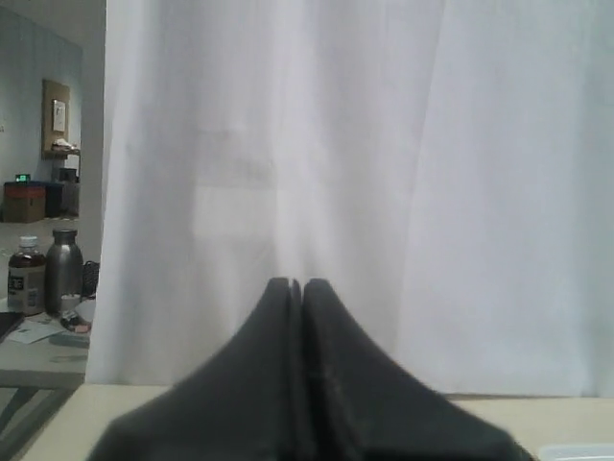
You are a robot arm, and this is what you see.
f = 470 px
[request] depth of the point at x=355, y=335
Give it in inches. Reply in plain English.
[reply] Along the camera's viewing axis, the point at x=355, y=335 is 3.4 inches out.
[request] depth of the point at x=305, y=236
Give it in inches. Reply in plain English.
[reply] Along the camera's viewing axis, the point at x=305, y=236 is 26.7 inches out.
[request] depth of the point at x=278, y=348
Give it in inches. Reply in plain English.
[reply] Along the camera's viewing axis, the point at x=278, y=348 is 3.2 inches out.
